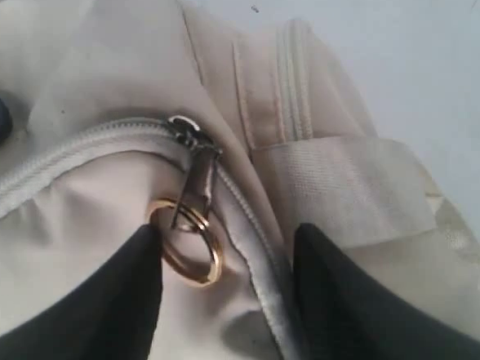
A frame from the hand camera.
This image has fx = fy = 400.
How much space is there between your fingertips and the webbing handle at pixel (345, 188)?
About 46 mm.
